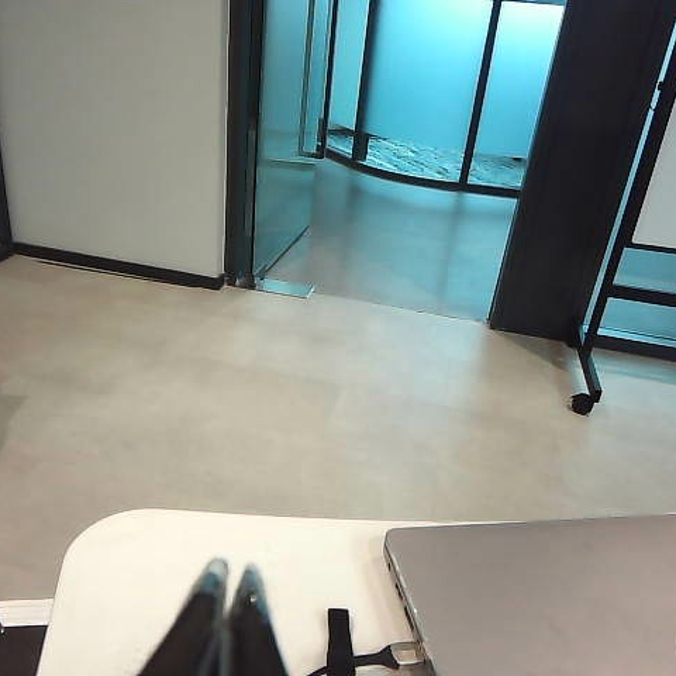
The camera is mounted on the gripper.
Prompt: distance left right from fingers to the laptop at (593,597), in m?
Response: 0.189 to the right

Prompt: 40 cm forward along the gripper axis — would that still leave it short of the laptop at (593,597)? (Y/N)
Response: N

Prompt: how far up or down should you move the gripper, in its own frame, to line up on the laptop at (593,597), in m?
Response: 0.243 down

